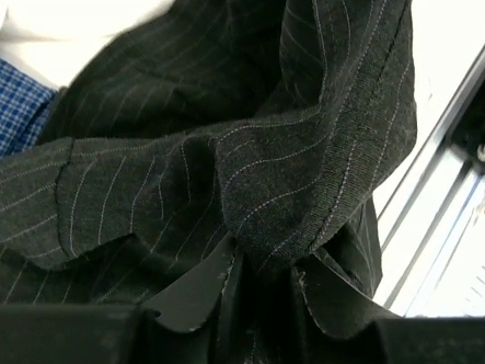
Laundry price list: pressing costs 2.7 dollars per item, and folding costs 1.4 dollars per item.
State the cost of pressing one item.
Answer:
Pressing one item costs 2.7 dollars.
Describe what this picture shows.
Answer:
A dark gripper at the bottom of the view is holding bunched-up dark pinstriped fabric above a white surface, with a bit of blue checked cloth at the left.
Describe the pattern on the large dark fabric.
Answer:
It has thin, light pinstripes on a dark background.
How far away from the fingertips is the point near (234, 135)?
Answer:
1.7 in
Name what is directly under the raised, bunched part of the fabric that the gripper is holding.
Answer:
More of the dark striped fabric
